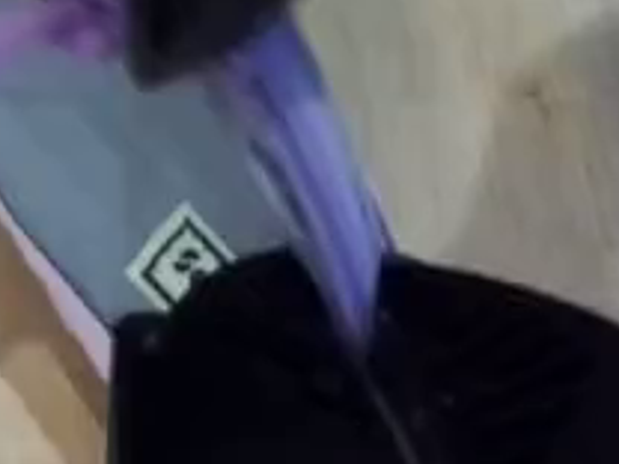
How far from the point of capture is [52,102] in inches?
8.20

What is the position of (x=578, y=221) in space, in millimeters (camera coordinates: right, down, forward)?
(72, -3, 322)

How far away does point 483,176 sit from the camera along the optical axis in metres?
0.324

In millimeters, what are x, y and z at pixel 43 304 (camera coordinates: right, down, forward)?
(-67, 19, 270)

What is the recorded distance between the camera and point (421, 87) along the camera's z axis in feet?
1.110

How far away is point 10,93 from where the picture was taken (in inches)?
8.34

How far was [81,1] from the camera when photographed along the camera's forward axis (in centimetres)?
18.1

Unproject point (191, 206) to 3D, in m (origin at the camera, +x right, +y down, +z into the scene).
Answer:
(-0.022, -0.005, 0.202)

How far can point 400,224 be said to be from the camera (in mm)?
308

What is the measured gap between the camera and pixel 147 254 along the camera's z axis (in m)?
0.206

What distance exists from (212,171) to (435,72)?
0.160m

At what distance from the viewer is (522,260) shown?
0.310m

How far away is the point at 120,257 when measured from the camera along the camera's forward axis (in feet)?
0.683
